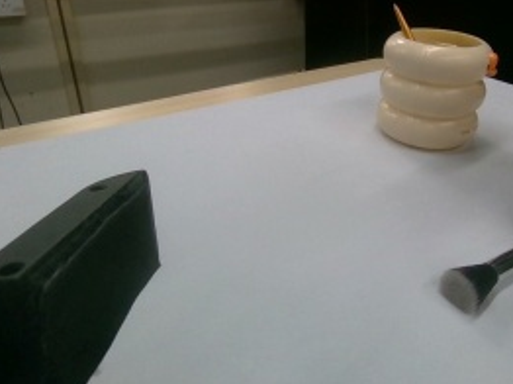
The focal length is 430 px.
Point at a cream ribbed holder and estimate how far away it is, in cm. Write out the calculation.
Pixel: (435, 63)
Opposite edges: (380, 82), (485, 95)
Apparent size = sqrt((485 - 380)**2 + (95 - 82)**2) = 106 px
Real size ~ 9.8 cm
Depth = focal length * real size / apparent size = 430 * 9.8 / 106 = 39.8 cm
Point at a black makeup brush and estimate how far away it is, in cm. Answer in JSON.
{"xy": [468, 281], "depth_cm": 23.3}
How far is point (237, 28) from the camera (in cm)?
172.5
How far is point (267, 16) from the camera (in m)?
1.80
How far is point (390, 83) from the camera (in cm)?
40.5
